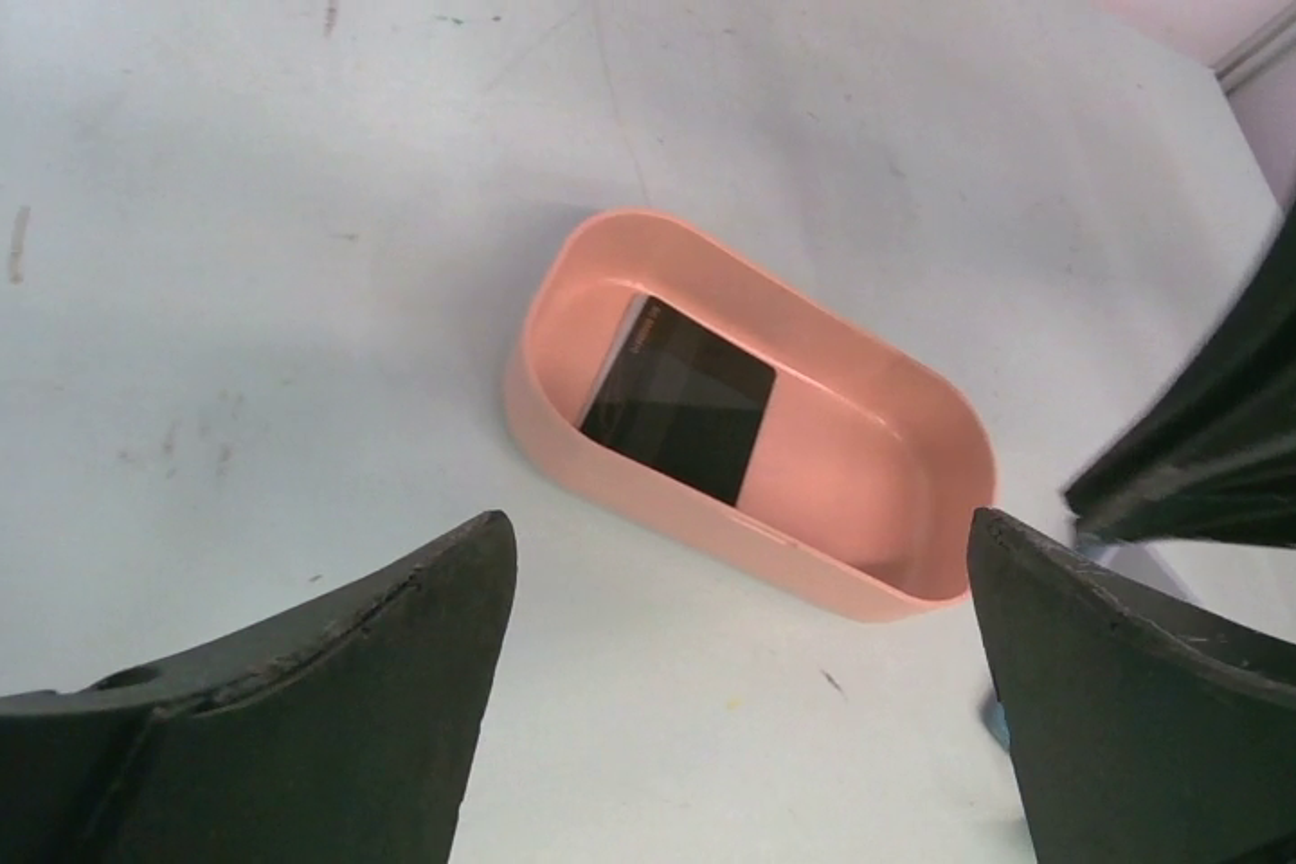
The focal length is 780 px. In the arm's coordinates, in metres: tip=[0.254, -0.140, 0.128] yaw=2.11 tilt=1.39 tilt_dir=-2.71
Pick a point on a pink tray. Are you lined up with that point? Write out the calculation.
Pink tray: at (870, 477)
Spot straight below the gripper: (559, 647)
Gap right in the picture ≈ 0.127 m
Gap up in the picture ≈ 0.085 m
Picture right, in the arm's axes = (cos(yaw), sin(yaw)) = (cos(2.11), sin(2.11)) = (-0.513, 0.858)
Picture up, in the arm's axes = (-sin(yaw), cos(yaw)) = (-0.858, -0.513)
Move = gap right · picture right + gap up · picture up = 0.127 · (-0.513, 0.858) + 0.085 · (-0.858, -0.513) = (-0.138, 0.065) m
New position = tip + move = (0.254, -0.140) + (-0.138, 0.065) = (0.116, -0.075) m
Distance to move = √((-0.138)² + 0.065²) = 0.153 m
Lined up (within 0.02 m)? 0.153 ≥ 0.02, so no
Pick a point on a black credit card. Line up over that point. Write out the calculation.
Black credit card: at (684, 386)
Spot straight below the gripper: (559, 647)
Gap right in the picture ≈ 0.037 m
Gap up in the picture ≈ 0.103 m
Picture right, in the arm's axes = (cos(yaw), sin(yaw)) = (cos(2.11), sin(2.11)) = (-0.513, 0.858)
Picture up, in the arm's axes = (-sin(yaw), cos(yaw)) = (-0.858, -0.513)
Move = gap right · picture right + gap up · picture up = 0.037 · (-0.513, 0.858) + 0.103 · (-0.858, -0.513) = (-0.107, -0.021) m
New position = tip + move = (0.254, -0.140) + (-0.107, -0.021) = (0.147, -0.161) m
Distance to move = √((-0.107)² + (-0.021)²) = 0.109 m
Already lined up (within 0.02 m)? 0.109 ≥ 0.02, so no
